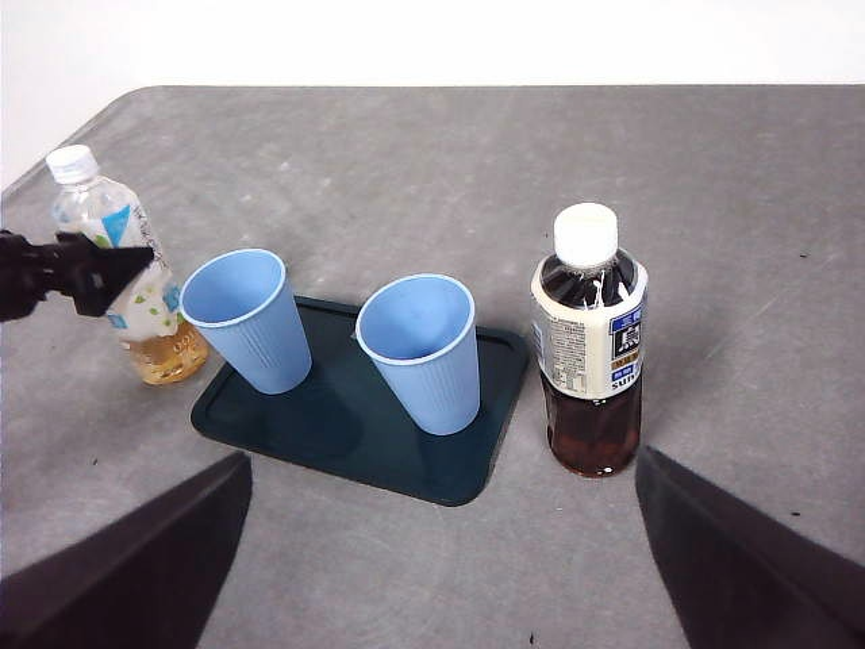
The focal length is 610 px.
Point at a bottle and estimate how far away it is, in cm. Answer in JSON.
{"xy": [95, 206], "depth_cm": 45.3}
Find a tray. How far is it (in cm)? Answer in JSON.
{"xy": [341, 425], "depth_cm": 49.5}
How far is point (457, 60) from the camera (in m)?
0.800
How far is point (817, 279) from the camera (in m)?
0.507
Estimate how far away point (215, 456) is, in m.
0.503
